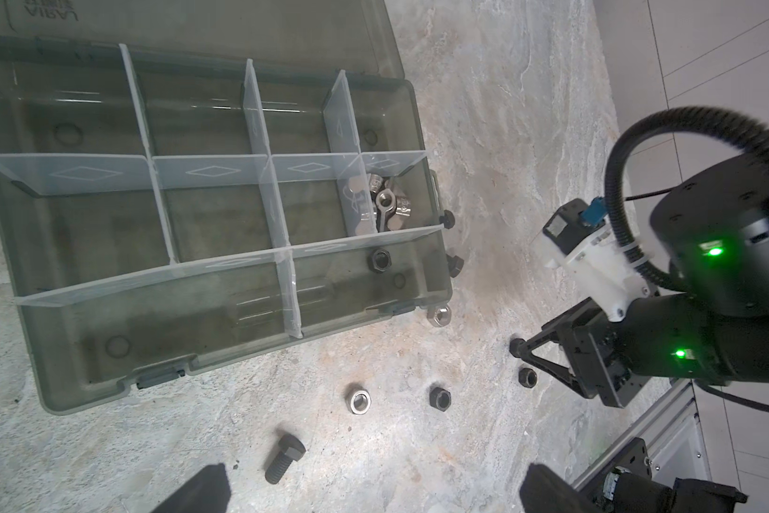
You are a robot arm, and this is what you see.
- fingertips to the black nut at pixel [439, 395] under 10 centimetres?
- no
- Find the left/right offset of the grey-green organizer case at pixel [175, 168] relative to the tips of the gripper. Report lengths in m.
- It comes to 0.132 metres left.
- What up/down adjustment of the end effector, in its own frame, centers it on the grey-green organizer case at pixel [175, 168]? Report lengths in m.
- Go 0.065 metres up.
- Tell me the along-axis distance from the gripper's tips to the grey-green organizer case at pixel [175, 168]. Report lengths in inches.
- Approx. 6.6 inches.
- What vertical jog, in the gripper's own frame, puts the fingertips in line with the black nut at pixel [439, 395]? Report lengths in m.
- Move 0.153 metres down.
